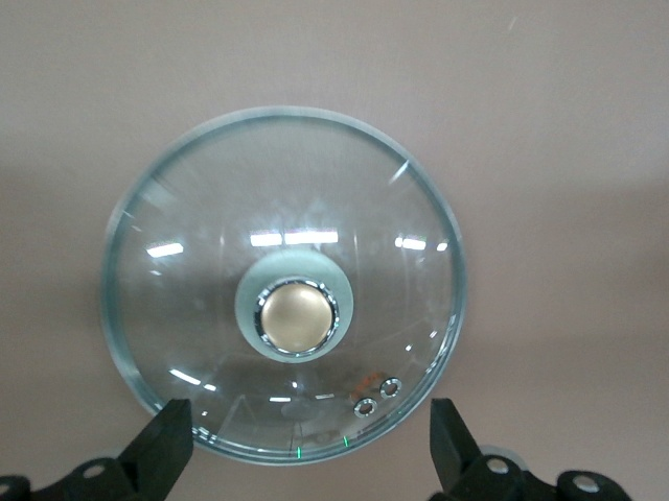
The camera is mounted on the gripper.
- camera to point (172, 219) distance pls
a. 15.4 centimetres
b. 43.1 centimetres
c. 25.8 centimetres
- c.
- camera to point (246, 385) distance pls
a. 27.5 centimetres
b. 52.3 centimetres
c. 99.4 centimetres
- a.
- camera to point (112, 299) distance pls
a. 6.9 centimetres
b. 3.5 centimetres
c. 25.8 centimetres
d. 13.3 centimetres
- c.
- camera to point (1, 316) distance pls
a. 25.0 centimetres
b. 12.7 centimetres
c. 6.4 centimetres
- a.
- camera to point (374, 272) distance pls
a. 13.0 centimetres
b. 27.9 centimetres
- b.
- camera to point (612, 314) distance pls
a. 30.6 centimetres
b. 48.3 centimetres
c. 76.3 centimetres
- a.
